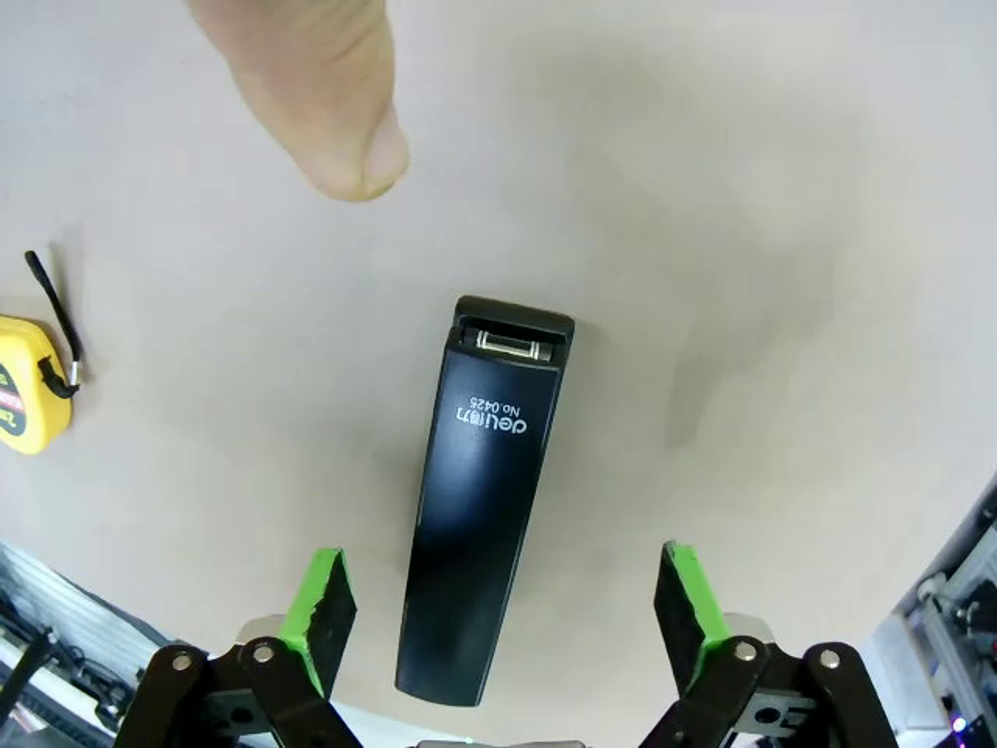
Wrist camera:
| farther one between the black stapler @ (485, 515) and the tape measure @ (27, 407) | tape measure |
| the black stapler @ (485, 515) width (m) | 0.03 |
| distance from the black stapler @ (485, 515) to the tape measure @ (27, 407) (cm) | 19 |
